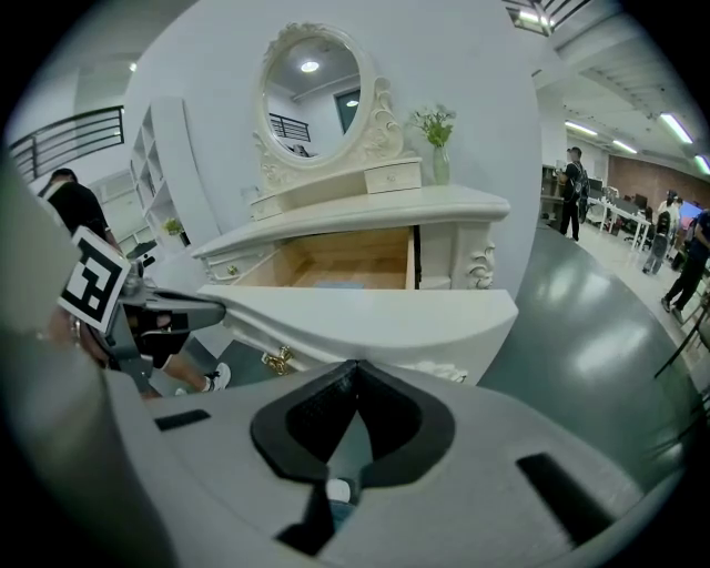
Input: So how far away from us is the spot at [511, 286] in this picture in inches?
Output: 25.2 inches
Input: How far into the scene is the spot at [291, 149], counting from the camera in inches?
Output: 23.7 inches
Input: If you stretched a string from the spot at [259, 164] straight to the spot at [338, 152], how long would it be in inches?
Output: 17.8 inches
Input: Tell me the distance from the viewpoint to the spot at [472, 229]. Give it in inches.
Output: 9.4 inches
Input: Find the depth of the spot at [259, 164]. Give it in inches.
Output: 26.5 inches
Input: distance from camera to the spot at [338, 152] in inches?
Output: 21.5 inches
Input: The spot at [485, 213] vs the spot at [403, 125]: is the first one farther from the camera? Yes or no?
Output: no
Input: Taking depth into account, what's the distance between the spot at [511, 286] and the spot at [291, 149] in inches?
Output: 47.9 inches
